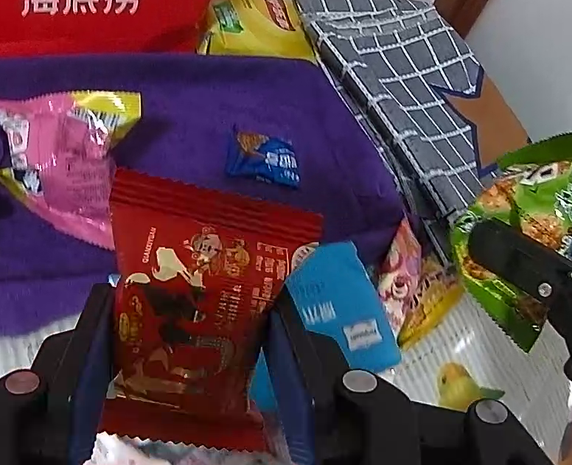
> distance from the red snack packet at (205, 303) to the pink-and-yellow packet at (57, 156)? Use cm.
about 18.7 centimetres
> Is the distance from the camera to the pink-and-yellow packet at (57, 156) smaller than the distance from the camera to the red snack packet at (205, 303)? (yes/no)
no
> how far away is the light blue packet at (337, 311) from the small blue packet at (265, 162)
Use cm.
about 15.1 centimetres
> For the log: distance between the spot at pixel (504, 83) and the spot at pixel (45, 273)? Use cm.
about 67.9 centimetres
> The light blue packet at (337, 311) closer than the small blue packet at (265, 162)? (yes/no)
yes
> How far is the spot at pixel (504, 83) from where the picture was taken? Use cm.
about 63.4 centimetres
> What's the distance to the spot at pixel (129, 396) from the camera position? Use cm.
about 11.0 centimetres
